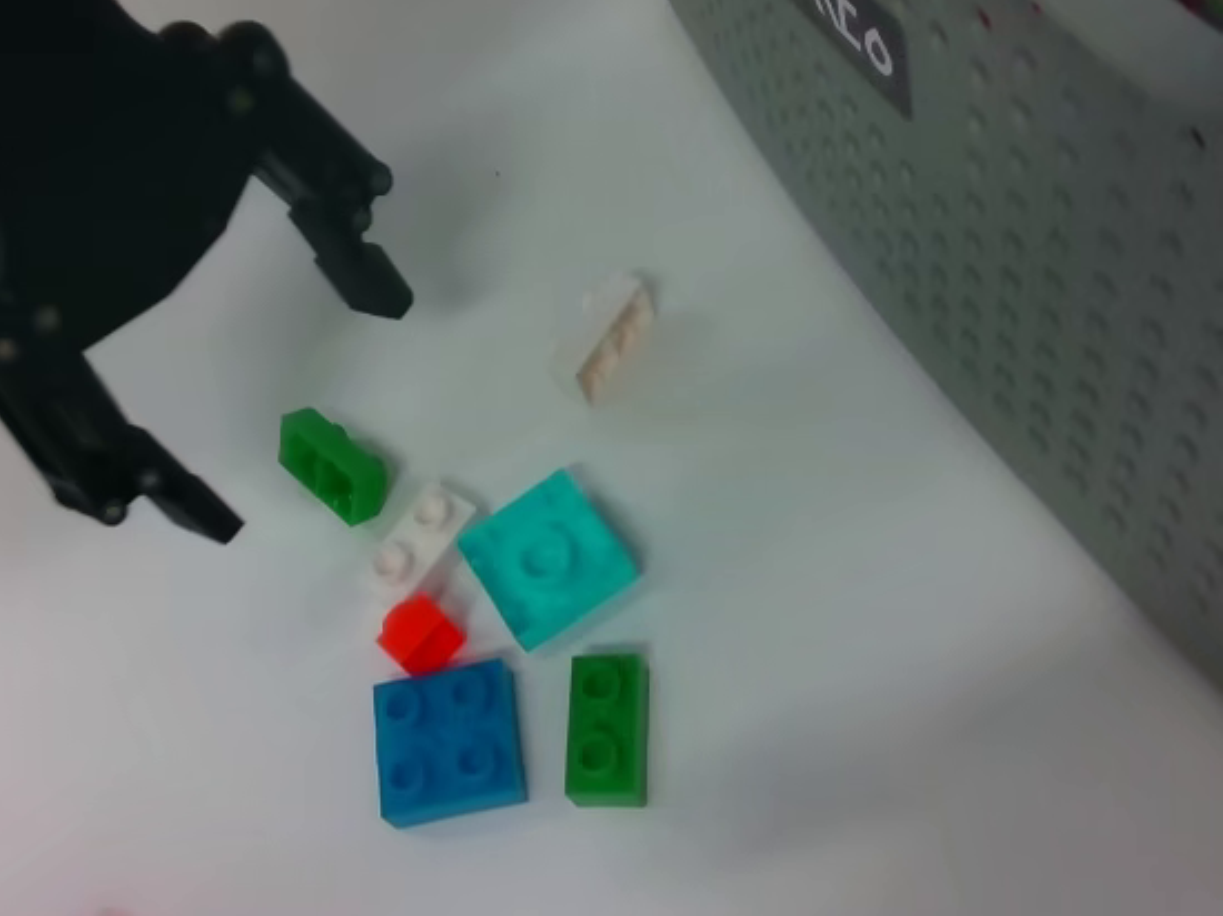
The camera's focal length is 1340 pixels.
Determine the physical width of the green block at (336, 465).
Around 1.8 cm
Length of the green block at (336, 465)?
Around 3.6 cm
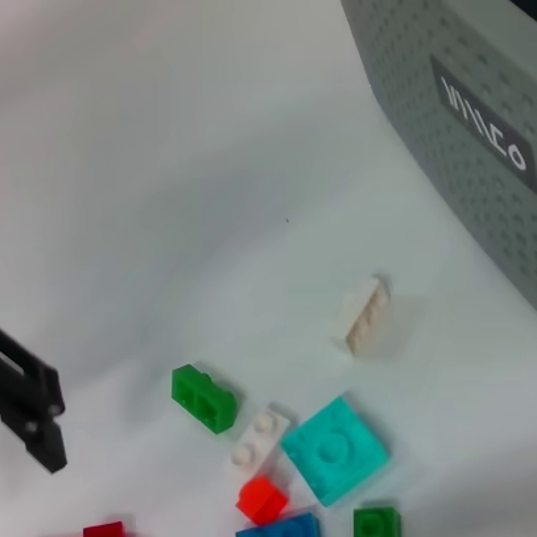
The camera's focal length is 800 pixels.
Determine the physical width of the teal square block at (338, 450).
Around 3.3 cm
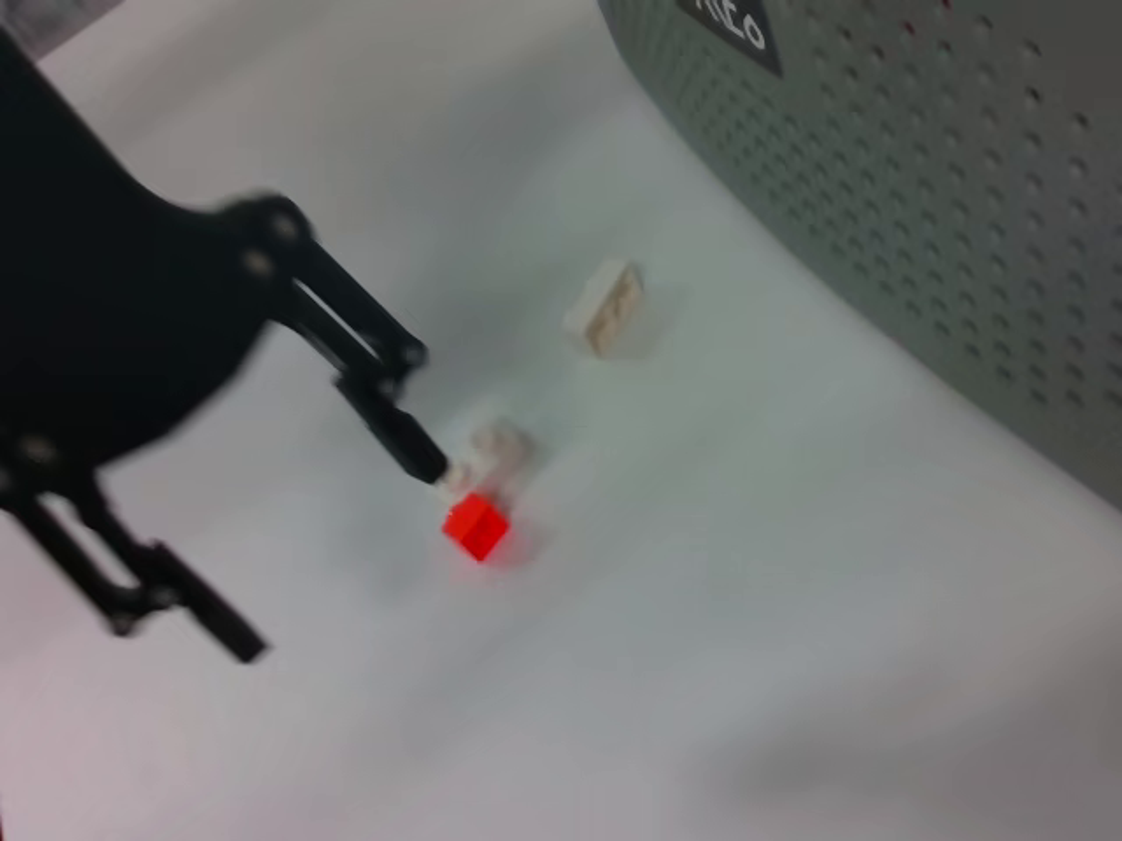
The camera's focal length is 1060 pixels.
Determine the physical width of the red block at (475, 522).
Around 1.8 cm
